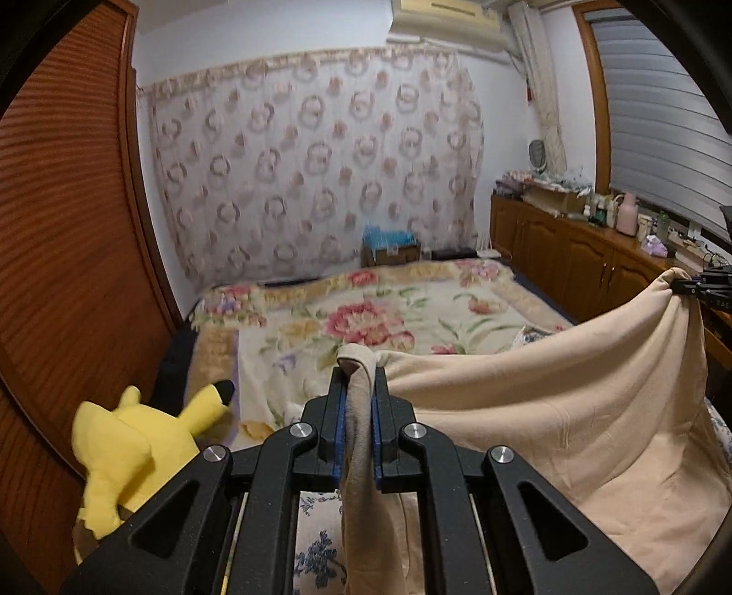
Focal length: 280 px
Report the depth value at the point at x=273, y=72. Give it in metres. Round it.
Estimated at 1.19 metres.
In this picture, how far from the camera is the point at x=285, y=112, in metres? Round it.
1.36 metres or so.
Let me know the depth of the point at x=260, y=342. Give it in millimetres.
About 861 millimetres from the camera.
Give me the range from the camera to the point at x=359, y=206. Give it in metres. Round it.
1.75 metres.
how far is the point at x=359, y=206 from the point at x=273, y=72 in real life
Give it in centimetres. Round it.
I get 107 centimetres.
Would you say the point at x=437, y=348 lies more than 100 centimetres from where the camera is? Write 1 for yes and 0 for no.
0
